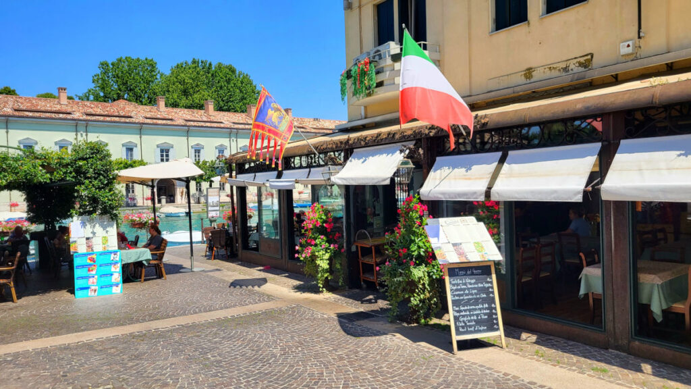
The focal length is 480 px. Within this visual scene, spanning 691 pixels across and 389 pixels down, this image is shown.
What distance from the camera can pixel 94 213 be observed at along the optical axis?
10375 mm

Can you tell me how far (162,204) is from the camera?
1879 inches

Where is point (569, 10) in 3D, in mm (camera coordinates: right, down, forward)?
(3400, -2787, 7227)

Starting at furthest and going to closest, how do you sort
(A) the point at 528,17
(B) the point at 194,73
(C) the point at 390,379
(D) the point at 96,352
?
1. (B) the point at 194,73
2. (A) the point at 528,17
3. (D) the point at 96,352
4. (C) the point at 390,379

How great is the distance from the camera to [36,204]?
1355 centimetres

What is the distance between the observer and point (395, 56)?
962 centimetres

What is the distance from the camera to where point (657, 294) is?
18.3ft

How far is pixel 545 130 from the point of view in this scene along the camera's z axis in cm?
629

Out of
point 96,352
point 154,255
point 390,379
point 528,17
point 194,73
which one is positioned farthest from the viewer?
point 194,73

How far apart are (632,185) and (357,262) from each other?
586 cm

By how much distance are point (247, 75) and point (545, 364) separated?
61.3 meters

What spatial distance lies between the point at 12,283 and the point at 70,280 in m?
2.62

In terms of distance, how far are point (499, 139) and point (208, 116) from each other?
47279mm

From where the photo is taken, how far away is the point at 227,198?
37.6 meters

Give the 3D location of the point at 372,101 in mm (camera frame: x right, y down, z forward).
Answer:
(609, -2067, 10625)

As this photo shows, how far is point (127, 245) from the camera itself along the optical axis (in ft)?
41.0

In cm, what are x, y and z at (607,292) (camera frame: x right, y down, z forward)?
(316, 117, 574)

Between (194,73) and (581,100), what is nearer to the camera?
(581,100)

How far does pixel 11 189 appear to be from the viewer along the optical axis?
1147 cm

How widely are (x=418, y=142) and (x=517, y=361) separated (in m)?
3.84

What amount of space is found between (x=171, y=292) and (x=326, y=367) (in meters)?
5.69

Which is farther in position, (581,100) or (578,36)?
(578,36)

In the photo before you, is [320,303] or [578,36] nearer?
[578,36]
